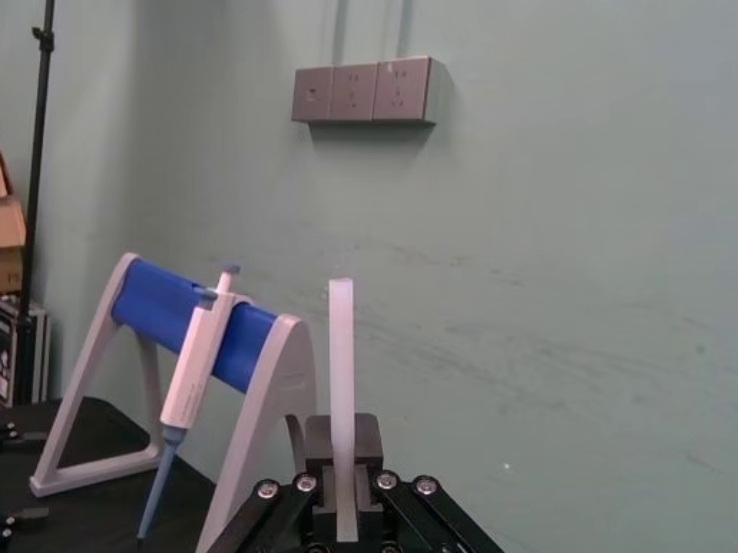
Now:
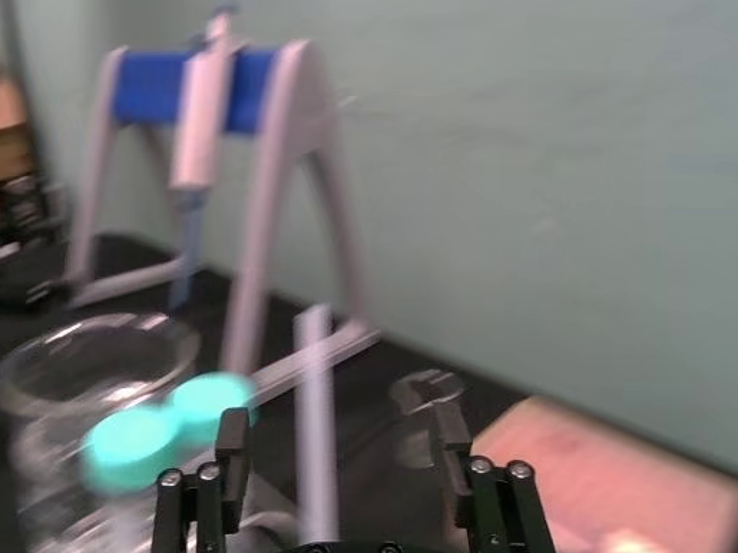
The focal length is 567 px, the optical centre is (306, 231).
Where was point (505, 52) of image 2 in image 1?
[480, 296]
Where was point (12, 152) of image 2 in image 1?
[4, 269]
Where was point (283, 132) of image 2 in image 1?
[264, 400]
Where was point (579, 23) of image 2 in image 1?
[547, 288]
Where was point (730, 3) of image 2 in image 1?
[674, 305]
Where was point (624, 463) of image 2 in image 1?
out of view
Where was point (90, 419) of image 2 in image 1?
out of view
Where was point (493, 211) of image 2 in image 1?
[459, 440]
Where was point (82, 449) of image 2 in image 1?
out of view
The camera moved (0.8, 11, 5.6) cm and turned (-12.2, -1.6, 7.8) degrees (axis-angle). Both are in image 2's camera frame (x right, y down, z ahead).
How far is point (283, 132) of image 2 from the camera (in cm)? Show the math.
In image 1: (264, 400)
Lens distortion: small
Corrected for the turn = (264, 400) rotated by (12.2, 1.6, -7.8) degrees = (296, 278)
Parallax in y = 278 - 132 = 146 px
Pixels from centre = 278 - 231 = 47 px
Depth = (focal length * move down - pixels from centre * move ahead) / parallax = (567 * 11 - 47 * 5.6) / 146 = (6237 - 263.2) / 146 = 5973.8 / 146 = 40.9 cm
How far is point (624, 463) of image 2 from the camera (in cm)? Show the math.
In image 1: out of view, so can't triangulate
Depth: about 30.0 cm
